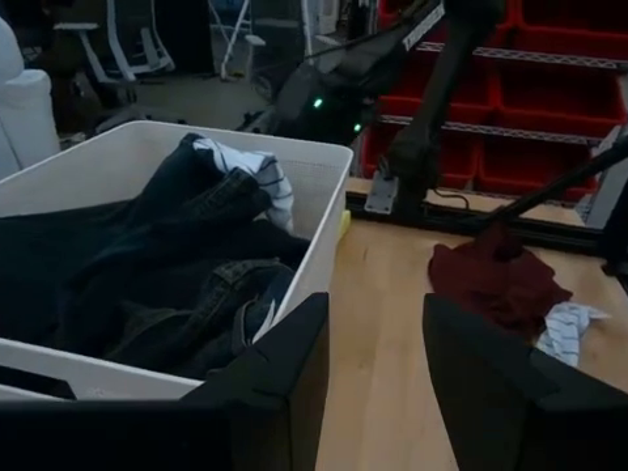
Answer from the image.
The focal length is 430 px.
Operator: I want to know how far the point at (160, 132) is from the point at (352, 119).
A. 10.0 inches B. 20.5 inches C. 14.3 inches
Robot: A. 10.0 inches
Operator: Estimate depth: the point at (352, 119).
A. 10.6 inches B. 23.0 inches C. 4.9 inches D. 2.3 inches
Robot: B. 23.0 inches
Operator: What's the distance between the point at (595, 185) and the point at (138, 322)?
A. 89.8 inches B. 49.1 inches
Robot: A. 89.8 inches
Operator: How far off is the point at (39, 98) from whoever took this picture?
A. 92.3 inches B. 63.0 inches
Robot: A. 92.3 inches
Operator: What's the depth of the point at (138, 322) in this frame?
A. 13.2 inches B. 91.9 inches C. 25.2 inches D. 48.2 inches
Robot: A. 13.2 inches
